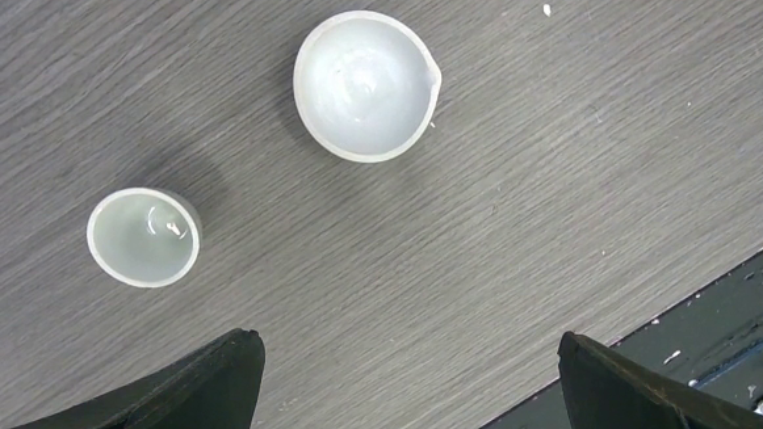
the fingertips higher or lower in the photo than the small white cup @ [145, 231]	lower
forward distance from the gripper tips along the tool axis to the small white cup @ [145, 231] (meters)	0.09
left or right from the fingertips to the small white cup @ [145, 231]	left
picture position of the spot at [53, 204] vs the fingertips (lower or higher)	higher
